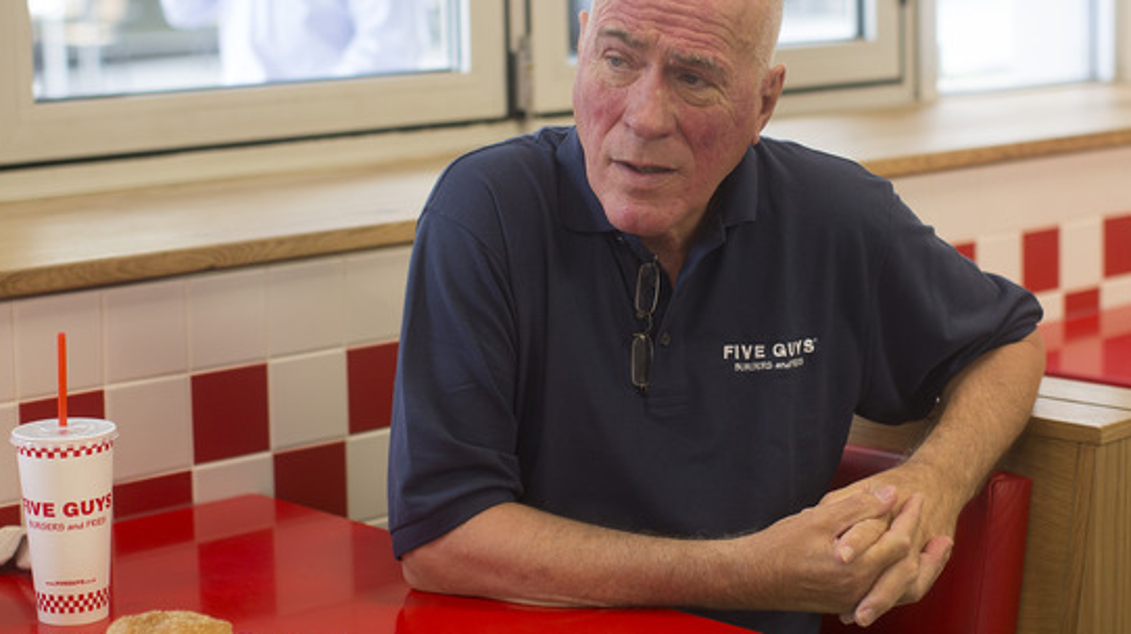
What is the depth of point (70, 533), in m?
1.63
